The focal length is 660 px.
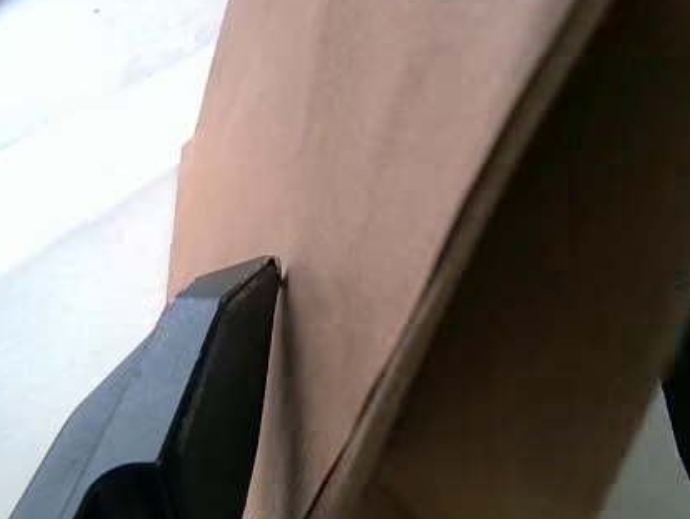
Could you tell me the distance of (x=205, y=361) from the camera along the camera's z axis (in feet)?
0.230

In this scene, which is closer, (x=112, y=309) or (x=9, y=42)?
(x=112, y=309)

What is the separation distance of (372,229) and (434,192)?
0.045 feet

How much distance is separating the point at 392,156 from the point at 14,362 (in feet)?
0.478

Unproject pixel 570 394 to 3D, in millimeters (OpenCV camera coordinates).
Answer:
(25, 15, 71)

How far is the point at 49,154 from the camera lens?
254 mm

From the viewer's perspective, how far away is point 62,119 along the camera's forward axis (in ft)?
0.899

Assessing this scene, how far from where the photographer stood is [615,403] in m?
0.071

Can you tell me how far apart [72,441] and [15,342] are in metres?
0.134

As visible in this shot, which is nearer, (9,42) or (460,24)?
(460,24)

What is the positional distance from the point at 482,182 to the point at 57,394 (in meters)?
0.150

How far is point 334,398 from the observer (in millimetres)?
74

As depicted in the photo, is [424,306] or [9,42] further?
[9,42]

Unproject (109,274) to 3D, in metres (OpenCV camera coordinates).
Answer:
(-0.072, 0.004, 0.208)

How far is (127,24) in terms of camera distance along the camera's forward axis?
1.164ft

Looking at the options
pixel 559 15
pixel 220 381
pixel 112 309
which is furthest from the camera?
pixel 112 309

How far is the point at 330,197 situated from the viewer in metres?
0.089

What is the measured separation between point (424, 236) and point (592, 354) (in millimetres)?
24

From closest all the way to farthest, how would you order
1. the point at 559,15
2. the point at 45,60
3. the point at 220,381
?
the point at 559,15, the point at 220,381, the point at 45,60

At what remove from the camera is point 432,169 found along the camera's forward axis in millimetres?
62

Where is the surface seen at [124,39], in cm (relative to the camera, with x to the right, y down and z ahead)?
(-11.1, -11.2, 34.0)

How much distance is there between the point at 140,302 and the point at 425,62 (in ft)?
0.505

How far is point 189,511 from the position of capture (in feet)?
0.214
